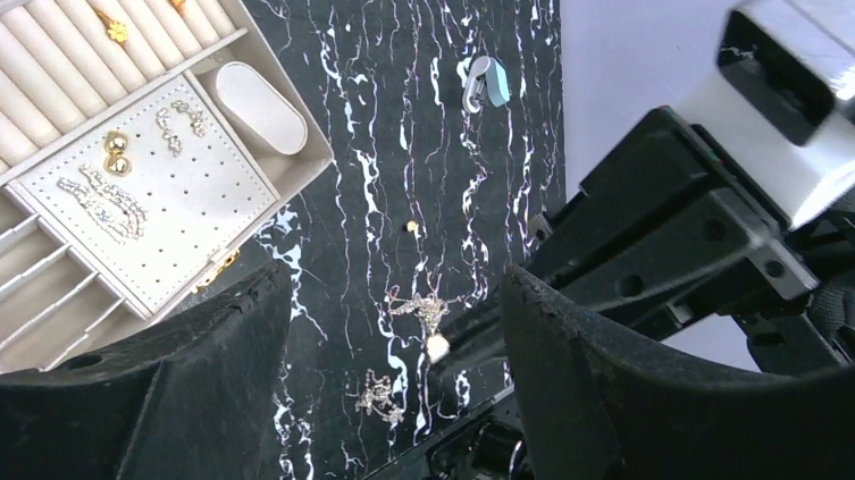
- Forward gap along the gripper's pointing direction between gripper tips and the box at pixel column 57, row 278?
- Around 5.1 cm
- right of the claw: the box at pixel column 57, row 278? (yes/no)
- No
